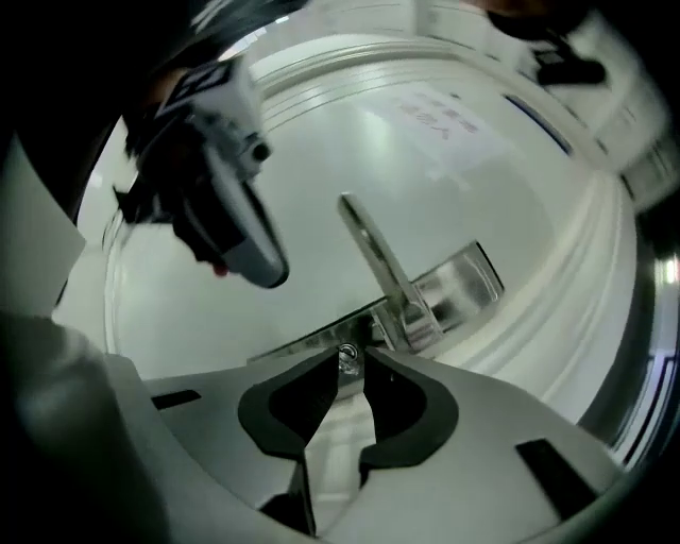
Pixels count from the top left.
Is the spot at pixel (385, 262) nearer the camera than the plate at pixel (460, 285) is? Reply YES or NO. YES
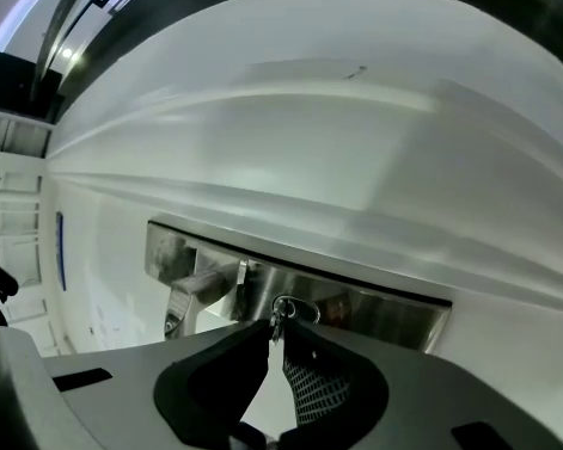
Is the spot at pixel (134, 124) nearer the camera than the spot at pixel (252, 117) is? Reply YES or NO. NO
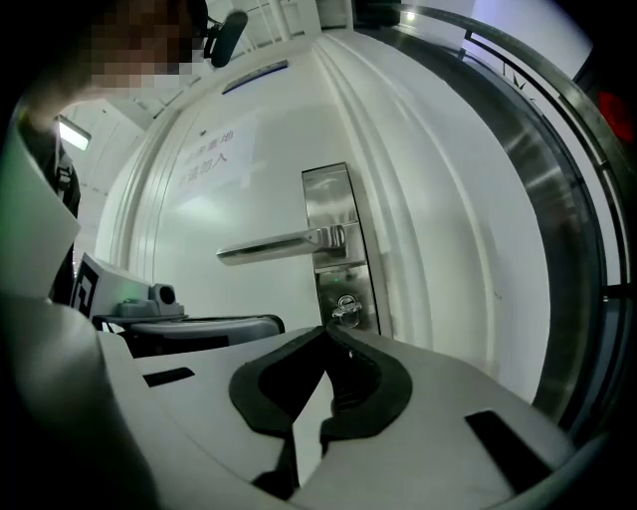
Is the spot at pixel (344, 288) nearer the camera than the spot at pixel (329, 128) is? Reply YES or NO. YES
